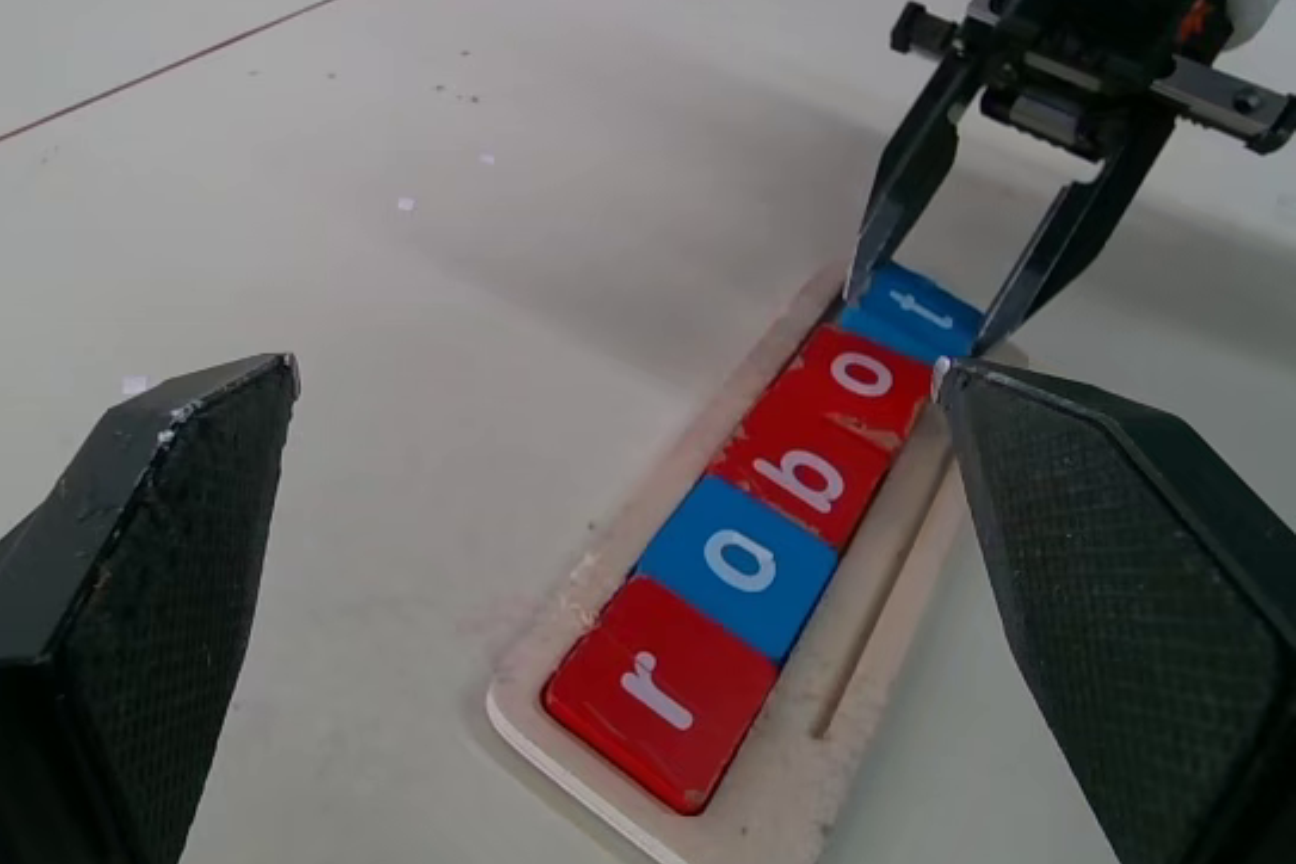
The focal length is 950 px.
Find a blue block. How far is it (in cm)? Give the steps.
Pixel: (726, 554)
Edge pixels: (671, 519), (812, 610)
Size in the image = √((812 − 671)² + (610 − 519)²) = 168 px
True size ≈ 3.1 cm
Distance from the camera = focal length × true size ÷ size in the image = 950 × 3.1 ÷ 168 = 17.5 cm
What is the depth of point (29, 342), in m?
0.198
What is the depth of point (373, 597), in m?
0.172
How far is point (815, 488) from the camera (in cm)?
19.8
